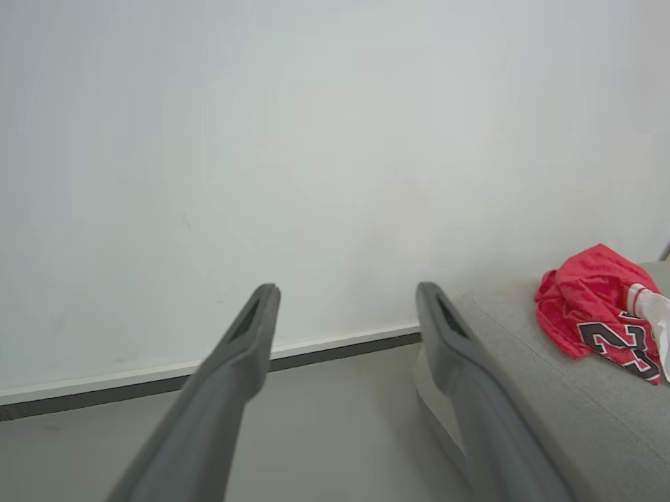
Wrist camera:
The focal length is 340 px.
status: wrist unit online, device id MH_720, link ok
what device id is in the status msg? MH_720
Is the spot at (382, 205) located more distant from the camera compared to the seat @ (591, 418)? yes
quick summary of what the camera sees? Two gripper fingers point toward a plain pale wall and grey floor, with a grey upholstered piece at right holding a crumpled red garment with a number on it.
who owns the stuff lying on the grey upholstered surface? Can't tell the owner from a photo.
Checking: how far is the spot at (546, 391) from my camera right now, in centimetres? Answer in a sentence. From the viewpoint of this photo, the spot at (546, 391) is 42.7 cm away.
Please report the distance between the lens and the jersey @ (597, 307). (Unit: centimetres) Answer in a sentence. The range from the camera to the jersey @ (597, 307) is 43.0 cm.
